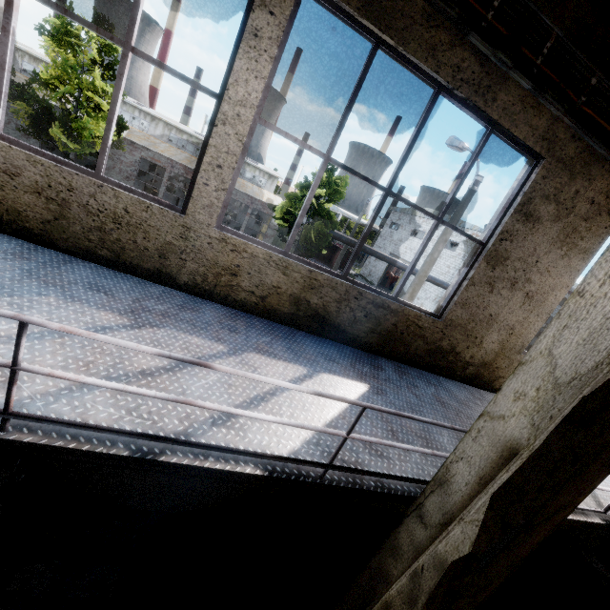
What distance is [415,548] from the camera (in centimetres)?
212

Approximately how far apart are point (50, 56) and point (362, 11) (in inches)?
779

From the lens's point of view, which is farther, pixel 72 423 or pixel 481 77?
pixel 481 77

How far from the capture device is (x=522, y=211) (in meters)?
4.45

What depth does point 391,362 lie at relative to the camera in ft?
16.2

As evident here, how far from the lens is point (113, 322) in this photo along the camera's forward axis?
8.96 feet

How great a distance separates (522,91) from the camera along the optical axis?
3.79m

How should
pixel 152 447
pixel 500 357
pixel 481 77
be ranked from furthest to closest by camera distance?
pixel 500 357 > pixel 481 77 > pixel 152 447

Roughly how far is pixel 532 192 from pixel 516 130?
0.92m

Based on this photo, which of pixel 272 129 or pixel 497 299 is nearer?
pixel 272 129

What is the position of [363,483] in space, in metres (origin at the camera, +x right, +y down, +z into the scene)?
(0.44, 1.34, 2.29)

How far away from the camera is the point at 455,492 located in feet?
6.56

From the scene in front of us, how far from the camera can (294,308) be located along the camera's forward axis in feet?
14.2

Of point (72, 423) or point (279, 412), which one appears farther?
point (279, 412)

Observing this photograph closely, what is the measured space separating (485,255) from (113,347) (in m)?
4.91

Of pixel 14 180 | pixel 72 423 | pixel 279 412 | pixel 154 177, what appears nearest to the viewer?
pixel 72 423

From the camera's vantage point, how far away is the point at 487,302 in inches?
196

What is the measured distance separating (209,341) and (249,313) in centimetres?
113

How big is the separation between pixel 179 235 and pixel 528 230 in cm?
497

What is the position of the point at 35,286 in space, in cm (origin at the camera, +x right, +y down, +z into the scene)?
(-239, -17, 271)

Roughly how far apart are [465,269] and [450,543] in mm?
3871

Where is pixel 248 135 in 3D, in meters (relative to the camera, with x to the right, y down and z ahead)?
(-0.64, -1.91, 3.45)

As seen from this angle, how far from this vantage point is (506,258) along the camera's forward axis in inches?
186
